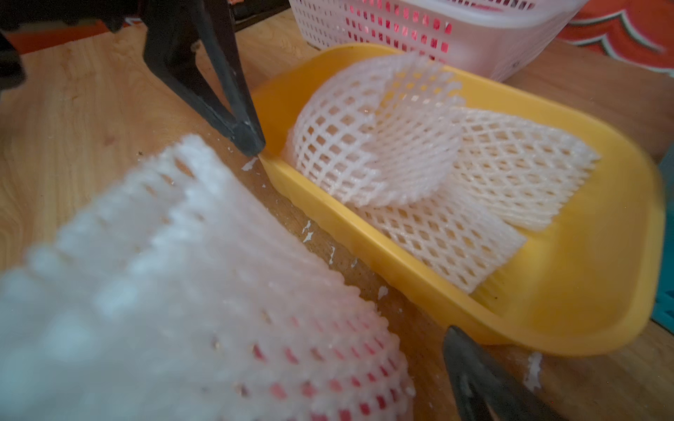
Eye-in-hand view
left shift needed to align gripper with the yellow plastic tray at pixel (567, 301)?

No.

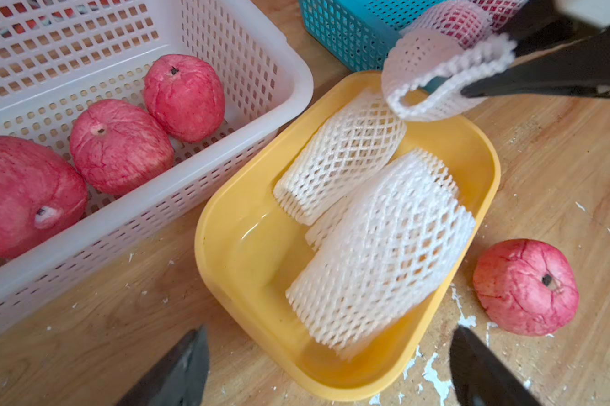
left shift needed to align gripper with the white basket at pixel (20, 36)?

Yes.

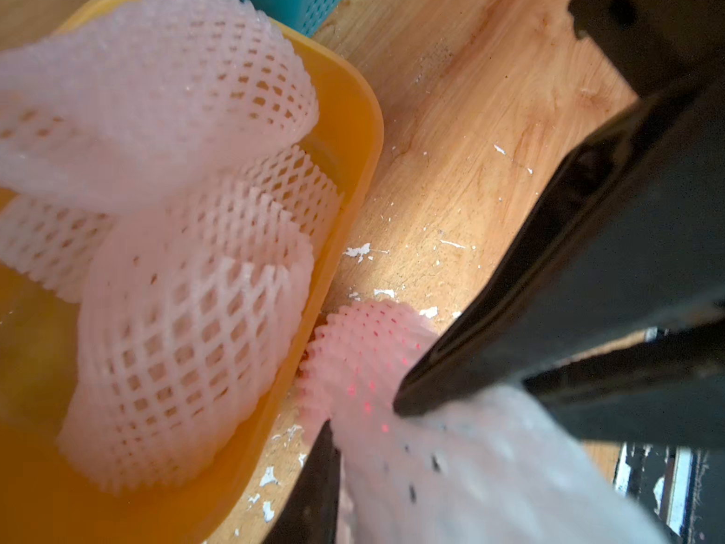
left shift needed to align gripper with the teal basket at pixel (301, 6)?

Yes.

